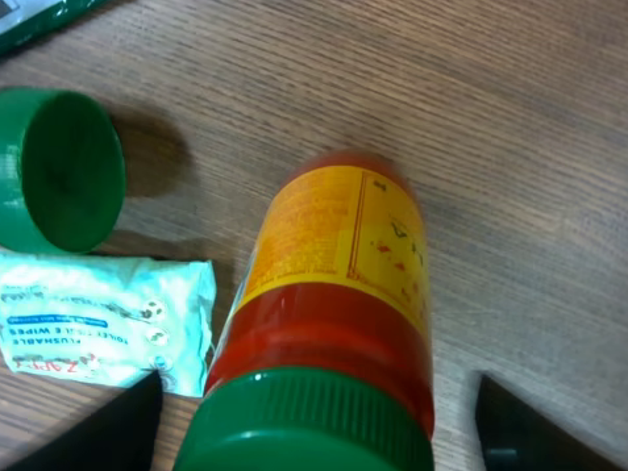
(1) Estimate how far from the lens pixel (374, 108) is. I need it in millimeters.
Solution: 184 mm.
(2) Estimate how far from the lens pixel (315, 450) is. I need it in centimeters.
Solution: 7.4 cm.
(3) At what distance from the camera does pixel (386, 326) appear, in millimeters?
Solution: 97 mm.
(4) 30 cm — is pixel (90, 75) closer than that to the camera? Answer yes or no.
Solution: Yes.
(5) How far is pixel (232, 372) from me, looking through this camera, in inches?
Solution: 3.6 in.
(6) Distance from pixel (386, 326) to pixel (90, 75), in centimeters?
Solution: 18.0 cm.
